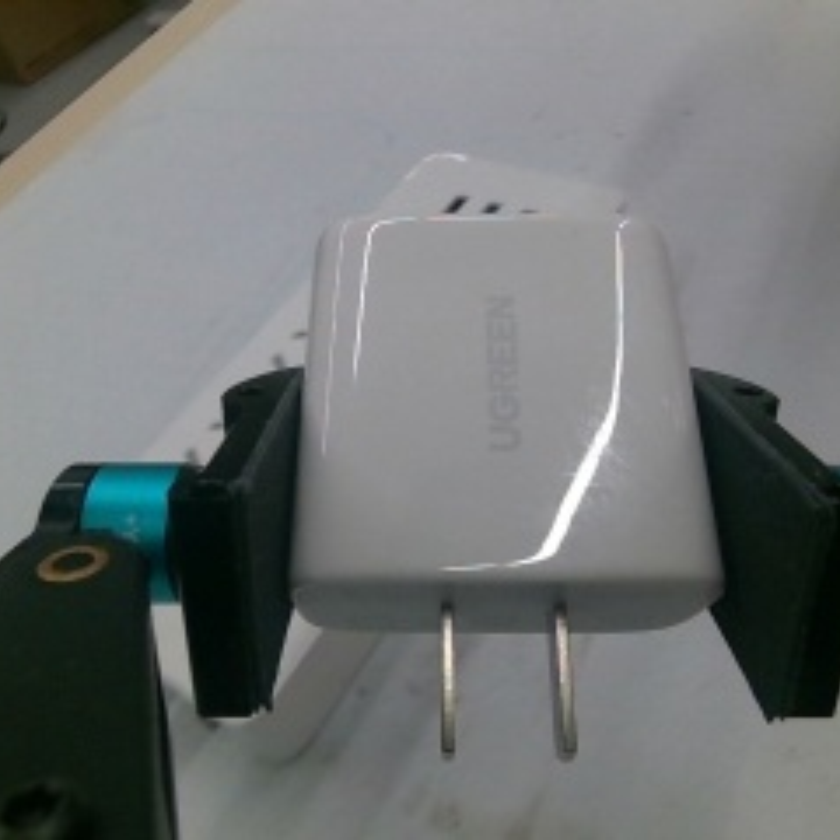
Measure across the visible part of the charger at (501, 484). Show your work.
Real size: about 4.8 cm
Edges: (299, 484), (705, 484)
Size in pixels = 705 - 299 = 406 px
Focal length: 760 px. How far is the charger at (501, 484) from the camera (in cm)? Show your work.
Depth = focal length * real size / size in pixels = 760 * 4.8 / 406 = 9.0 cm
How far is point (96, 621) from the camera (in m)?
0.062
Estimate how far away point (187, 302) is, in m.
0.325
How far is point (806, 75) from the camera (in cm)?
34.1
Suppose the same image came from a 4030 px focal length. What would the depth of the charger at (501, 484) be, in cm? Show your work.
Depth = focal length * real size / size in pixels = 4030 * 4.8 / 406 = 47.6 cm
